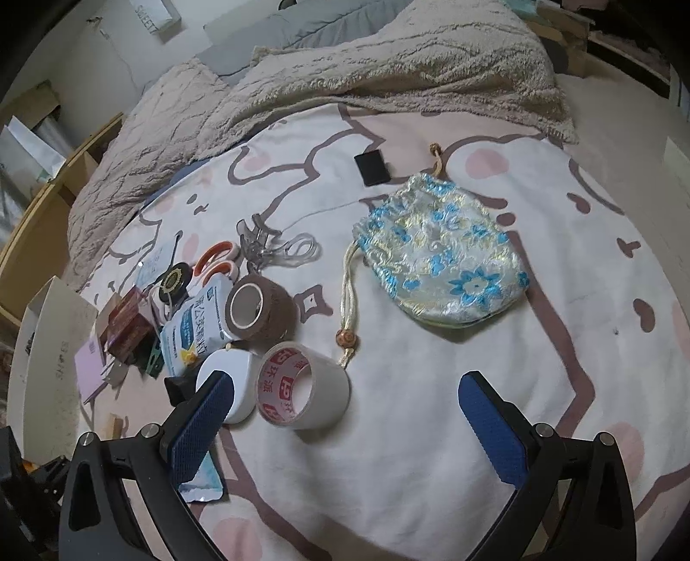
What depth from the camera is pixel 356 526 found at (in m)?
0.099

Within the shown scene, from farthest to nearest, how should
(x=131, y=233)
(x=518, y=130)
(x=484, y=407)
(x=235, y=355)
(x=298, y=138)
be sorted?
(x=131, y=233), (x=298, y=138), (x=518, y=130), (x=235, y=355), (x=484, y=407)

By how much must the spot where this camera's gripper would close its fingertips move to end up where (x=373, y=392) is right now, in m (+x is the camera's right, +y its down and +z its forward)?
(0.013, 0.014, 0.005)

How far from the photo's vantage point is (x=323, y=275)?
180 mm

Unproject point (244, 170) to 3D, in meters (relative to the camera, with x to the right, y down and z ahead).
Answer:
(-0.142, -0.175, 0.319)

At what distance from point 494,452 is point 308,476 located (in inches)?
3.88

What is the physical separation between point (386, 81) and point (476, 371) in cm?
33.9

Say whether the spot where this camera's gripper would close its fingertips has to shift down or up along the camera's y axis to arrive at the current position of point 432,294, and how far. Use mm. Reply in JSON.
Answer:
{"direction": "up", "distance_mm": 38}

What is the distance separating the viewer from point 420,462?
0.355ft

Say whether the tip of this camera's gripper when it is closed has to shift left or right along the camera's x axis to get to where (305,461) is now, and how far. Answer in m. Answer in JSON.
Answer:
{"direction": "left", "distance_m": 0.024}

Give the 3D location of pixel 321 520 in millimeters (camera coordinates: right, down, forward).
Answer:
(-14, 119, 106)

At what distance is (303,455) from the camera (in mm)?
129

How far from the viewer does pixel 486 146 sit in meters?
0.198

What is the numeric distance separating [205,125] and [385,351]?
57.9 cm

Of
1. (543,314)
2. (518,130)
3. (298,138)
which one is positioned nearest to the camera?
(543,314)

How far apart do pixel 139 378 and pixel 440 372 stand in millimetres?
285

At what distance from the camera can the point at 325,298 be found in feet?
0.560

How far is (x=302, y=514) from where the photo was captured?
0.361 feet

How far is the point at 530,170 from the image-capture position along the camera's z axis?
16.9 cm

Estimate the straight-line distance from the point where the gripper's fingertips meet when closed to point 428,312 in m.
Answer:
0.049

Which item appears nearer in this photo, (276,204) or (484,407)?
(484,407)

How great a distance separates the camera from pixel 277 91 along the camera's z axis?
1.007 feet

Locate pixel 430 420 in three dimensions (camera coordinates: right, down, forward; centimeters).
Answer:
(4.1, 6.1, 11.8)

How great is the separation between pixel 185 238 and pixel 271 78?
1.094 feet

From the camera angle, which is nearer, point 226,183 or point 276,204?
point 276,204

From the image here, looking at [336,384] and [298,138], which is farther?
[298,138]

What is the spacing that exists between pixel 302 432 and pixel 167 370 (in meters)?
0.141
